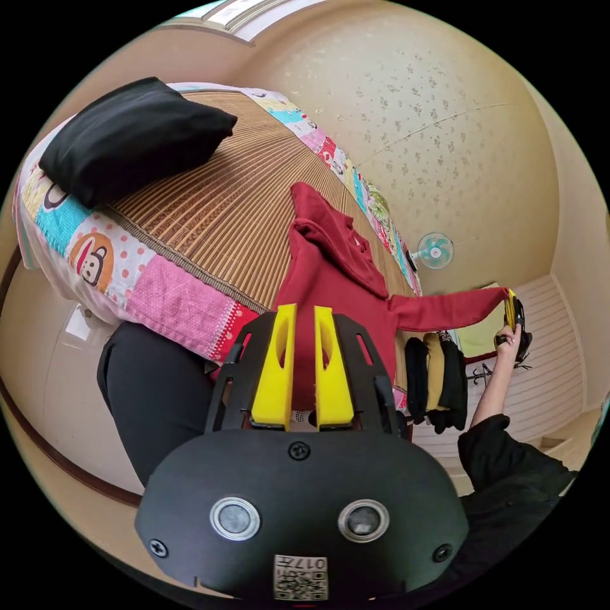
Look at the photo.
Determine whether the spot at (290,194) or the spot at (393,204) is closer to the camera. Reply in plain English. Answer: Looking at the spot at (290,194) and the spot at (393,204), what sits nearer the lens is the spot at (290,194).
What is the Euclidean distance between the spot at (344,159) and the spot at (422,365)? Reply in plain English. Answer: The actual distance between the spot at (344,159) and the spot at (422,365) is close to 168.1cm.
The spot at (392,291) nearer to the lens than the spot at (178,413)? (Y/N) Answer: N
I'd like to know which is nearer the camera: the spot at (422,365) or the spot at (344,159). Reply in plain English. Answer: Between the spot at (422,365) and the spot at (344,159), the one closer to the camera is the spot at (422,365).
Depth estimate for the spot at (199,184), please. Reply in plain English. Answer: The spot at (199,184) appears at a camera distance of 25.4cm.
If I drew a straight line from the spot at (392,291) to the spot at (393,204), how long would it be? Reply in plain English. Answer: The distance from the spot at (392,291) to the spot at (393,204) is 133.9cm.
